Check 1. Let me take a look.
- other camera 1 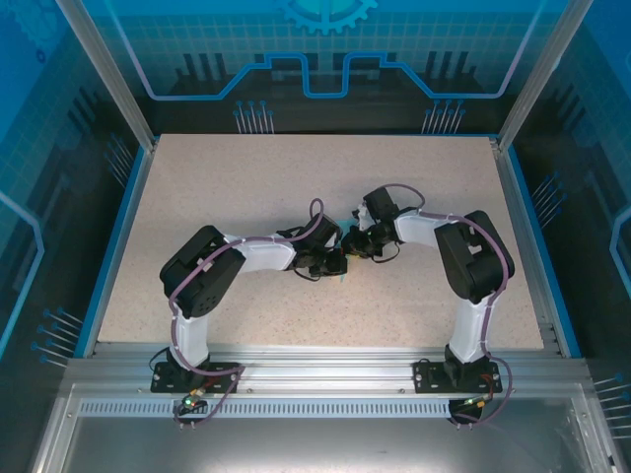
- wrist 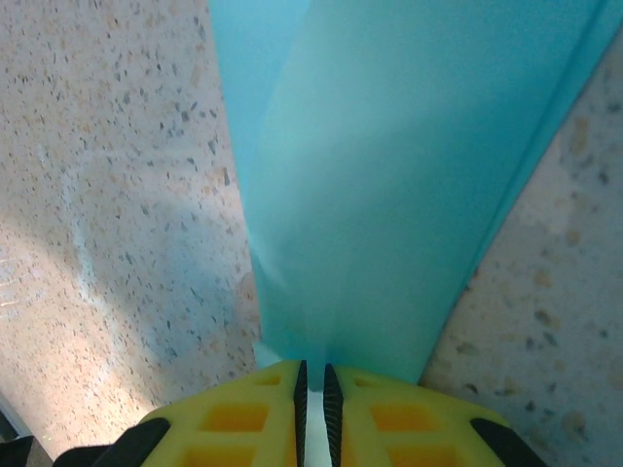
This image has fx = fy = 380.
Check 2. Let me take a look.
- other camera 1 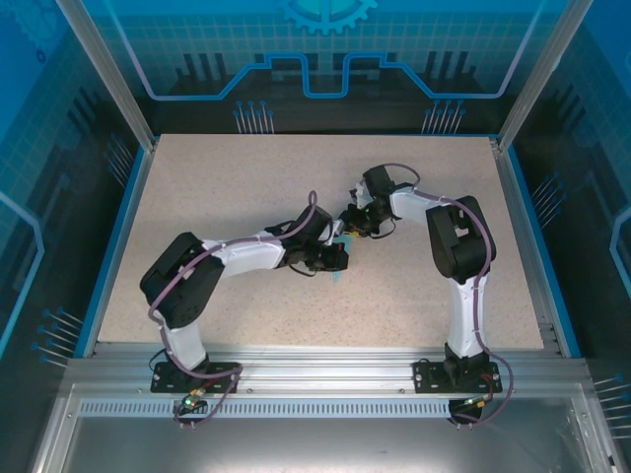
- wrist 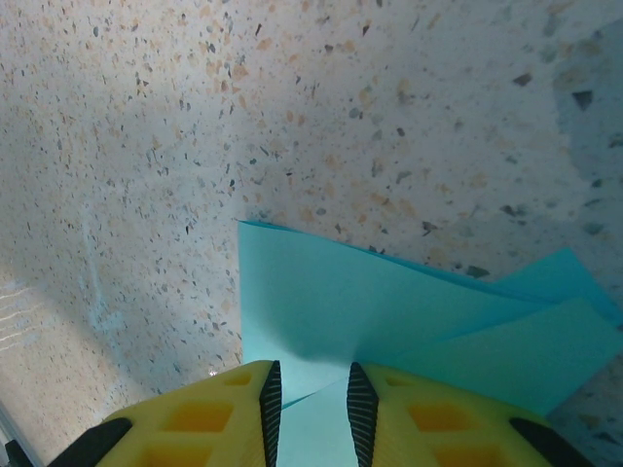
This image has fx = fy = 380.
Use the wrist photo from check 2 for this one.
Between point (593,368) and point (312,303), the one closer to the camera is point (593,368).
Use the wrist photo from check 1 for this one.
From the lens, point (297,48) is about eight centimetres away.
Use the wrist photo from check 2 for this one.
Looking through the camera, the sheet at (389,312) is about eight centimetres away.
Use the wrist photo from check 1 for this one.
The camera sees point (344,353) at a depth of nine centimetres.
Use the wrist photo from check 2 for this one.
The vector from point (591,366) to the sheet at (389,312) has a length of four centimetres.
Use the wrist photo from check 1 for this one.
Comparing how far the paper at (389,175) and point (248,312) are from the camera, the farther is point (248,312).
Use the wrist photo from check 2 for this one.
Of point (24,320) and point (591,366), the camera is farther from point (24,320).
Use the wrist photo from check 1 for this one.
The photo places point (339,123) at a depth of seven centimetres.
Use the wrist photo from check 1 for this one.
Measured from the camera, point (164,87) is ten centimetres away.
